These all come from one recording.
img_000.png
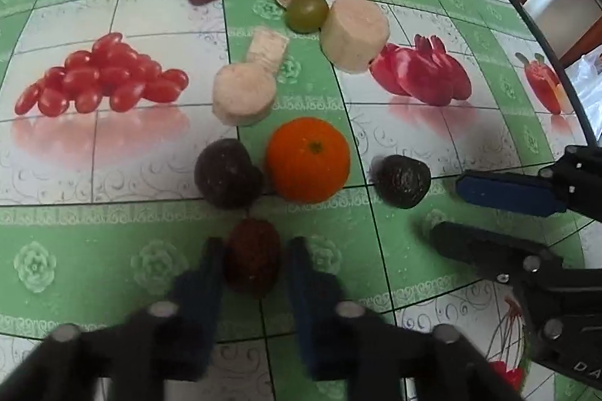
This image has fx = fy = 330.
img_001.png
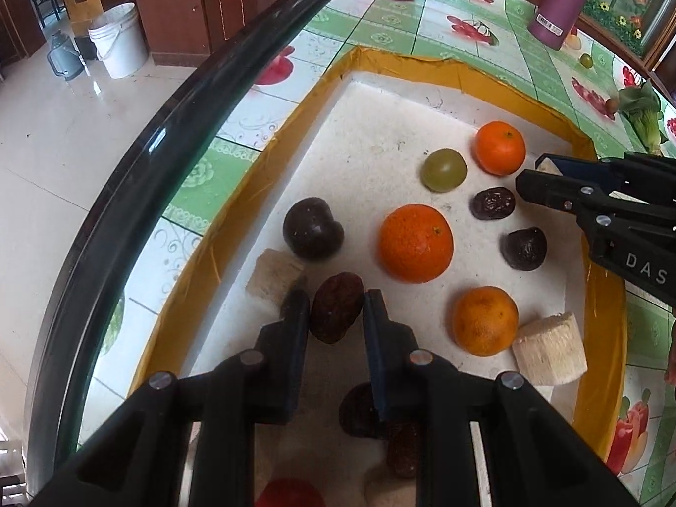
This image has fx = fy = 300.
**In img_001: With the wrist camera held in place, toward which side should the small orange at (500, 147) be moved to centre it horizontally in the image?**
left

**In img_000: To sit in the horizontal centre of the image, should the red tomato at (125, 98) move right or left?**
right

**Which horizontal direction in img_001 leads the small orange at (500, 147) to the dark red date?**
left

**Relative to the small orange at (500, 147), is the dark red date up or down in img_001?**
down

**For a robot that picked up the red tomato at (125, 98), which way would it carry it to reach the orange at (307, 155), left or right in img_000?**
right

